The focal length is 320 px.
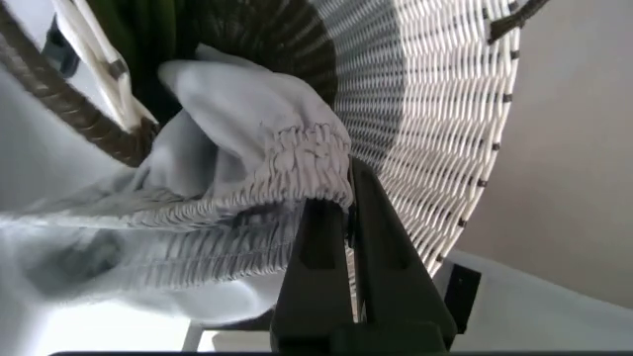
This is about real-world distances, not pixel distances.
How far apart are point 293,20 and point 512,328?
89.1cm

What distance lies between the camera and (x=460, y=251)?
0.82 meters

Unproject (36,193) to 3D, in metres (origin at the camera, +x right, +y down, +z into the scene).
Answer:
(-0.446, 0.022, 0.508)

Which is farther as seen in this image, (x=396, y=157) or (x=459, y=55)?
(x=396, y=157)

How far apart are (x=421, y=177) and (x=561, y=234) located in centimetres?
52.2

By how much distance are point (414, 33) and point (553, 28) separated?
0.64 m

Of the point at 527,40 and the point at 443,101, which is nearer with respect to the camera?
the point at 443,101

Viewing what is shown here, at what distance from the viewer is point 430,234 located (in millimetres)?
318

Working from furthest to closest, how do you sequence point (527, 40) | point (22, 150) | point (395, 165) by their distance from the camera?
point (527, 40) → point (22, 150) → point (395, 165)

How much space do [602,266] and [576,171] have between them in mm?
194

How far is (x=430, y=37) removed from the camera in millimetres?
358

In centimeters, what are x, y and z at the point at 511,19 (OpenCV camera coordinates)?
(17.2, -14.0, 27.8)

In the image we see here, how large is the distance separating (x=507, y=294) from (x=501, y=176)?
316 mm

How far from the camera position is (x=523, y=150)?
2.490ft

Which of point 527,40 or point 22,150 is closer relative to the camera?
point 22,150

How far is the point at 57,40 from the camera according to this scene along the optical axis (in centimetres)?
46.6

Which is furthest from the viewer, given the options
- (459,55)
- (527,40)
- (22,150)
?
(527,40)

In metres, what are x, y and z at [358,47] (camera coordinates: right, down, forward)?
(0.064, -0.193, 0.470)

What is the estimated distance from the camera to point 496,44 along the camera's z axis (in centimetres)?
29.7

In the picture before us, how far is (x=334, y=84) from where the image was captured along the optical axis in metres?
0.54

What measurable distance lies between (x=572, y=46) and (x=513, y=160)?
28.7 cm

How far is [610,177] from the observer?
625mm

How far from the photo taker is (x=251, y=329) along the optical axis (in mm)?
602
